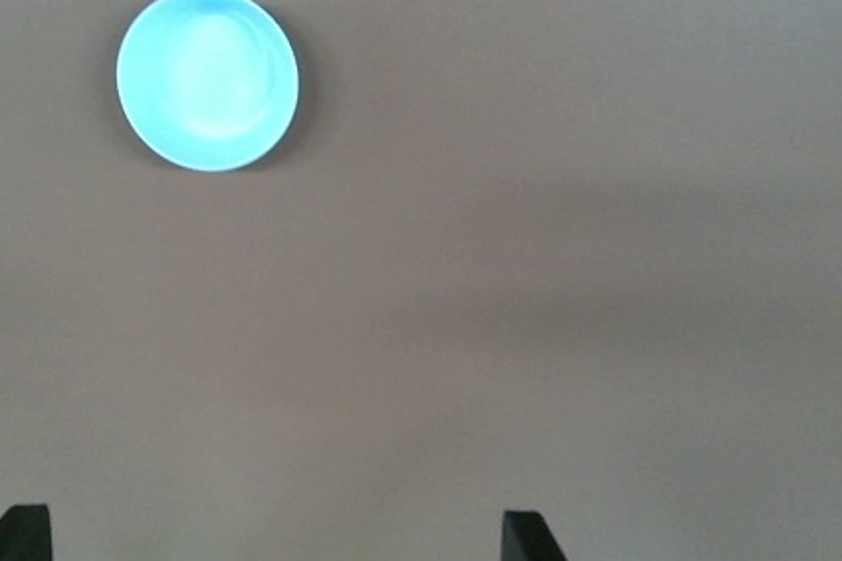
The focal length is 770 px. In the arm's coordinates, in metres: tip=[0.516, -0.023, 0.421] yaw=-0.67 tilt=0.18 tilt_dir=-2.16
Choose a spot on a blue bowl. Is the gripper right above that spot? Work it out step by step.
Blue bowl: at (205, 80)
Spot straight below the gripper: (303, 160)
Error right in the image ~ -0.069 m
Error up in the image ~ 0.060 m
Image right, in the arm's axes = (cos(yaw), sin(yaw)) = (cos(-0.67), sin(-0.67)) = (0.784, -0.621)
Image up, in the arm's axes = (-sin(yaw), cos(yaw)) = (0.621, 0.784)
Move = error right * image right + error up * image up = -0.069 * (0.784, -0.621) + 0.060 * (0.621, 0.784) = (-0.017, 0.090) m
New position = tip + move = (0.516, -0.023) + (-0.017, 0.090) = (0.499, 0.067) m
Length of the move = sqrt((-0.017)**2 + 0.090**2) = 0.092 m
Lined up (within 0.02 m)? 0.092 >= 0.02, so no
